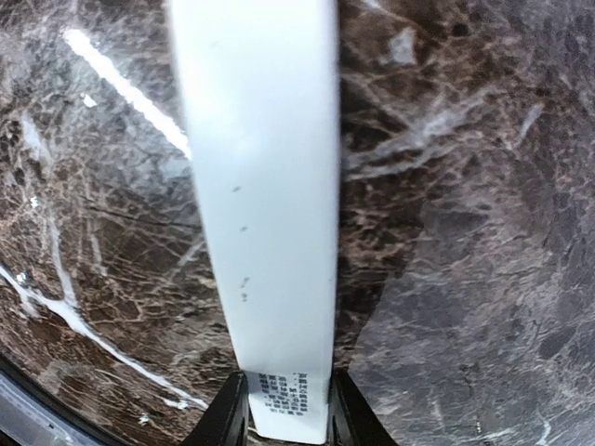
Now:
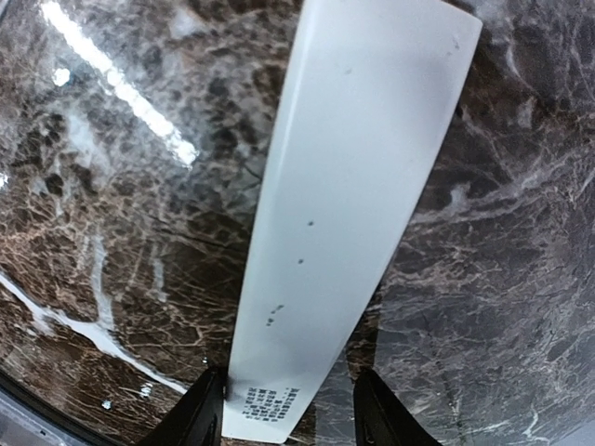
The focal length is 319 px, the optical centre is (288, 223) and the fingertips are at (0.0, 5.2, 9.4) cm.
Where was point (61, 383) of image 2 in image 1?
[53, 368]
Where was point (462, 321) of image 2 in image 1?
[400, 302]
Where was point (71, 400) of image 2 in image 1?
[64, 386]
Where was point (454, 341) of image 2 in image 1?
[398, 328]
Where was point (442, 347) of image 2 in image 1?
[385, 335]
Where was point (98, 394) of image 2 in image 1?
[82, 378]
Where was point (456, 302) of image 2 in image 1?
[383, 278]
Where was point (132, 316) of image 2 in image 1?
[87, 292]
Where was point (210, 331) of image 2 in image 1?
[146, 305]
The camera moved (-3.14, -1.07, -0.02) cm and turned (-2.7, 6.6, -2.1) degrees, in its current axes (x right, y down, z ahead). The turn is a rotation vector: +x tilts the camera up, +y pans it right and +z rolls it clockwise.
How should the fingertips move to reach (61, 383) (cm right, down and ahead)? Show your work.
In image 1: (53, 368)
Lens distortion: too large to triangulate
Depth ≈ 11.2 cm
Right of the camera ≈ -10.8 cm
Down from the camera ≈ 7.6 cm
From the fingertips = (right, down, depth) - fingertips = (-10.8, 7.6, 11.2) - (0.0, 5.2, 9.4) = (-10.8, 2.4, 1.8) cm
Between the fingers? no
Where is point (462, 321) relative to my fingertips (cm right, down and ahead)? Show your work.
In image 1: (400, 302)
Lens distortion: too large to triangulate
Depth ≈ 7.9 cm
Right of the camera ≈ 5.0 cm
Down from the camera ≈ 2.8 cm
From the fingertips = (right, down, depth) - fingertips = (5.0, 2.8, 7.9) - (0.0, 5.2, 9.4) = (5.0, -2.4, -1.5) cm
Between the fingers? no
